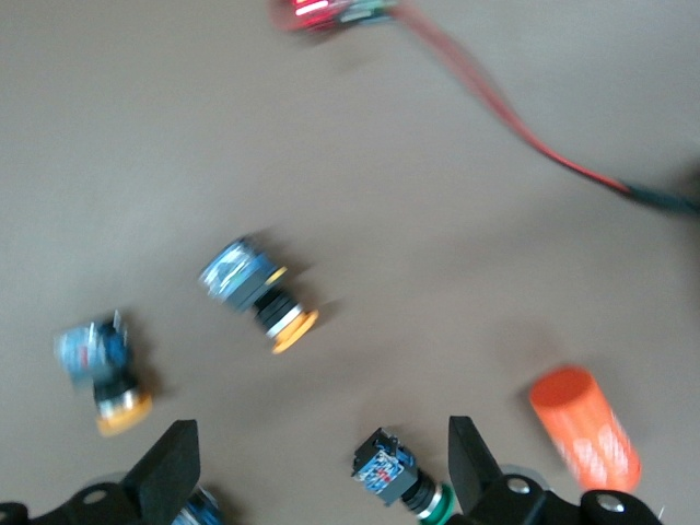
depth order pixel (547, 225) vs pixel (181, 417) - farther - pixel (181, 417)
camera depth of pixel (128, 399) - 31.3 cm
depth gap pixel (408, 347) vs pixel (567, 506) - 21.3 cm
dist pixel (128, 399) to pixel (181, 417) - 4.6 cm
pixel (92, 400) distance from lens - 34.0 cm
depth reading for pixel (444, 381) - 32.3 cm
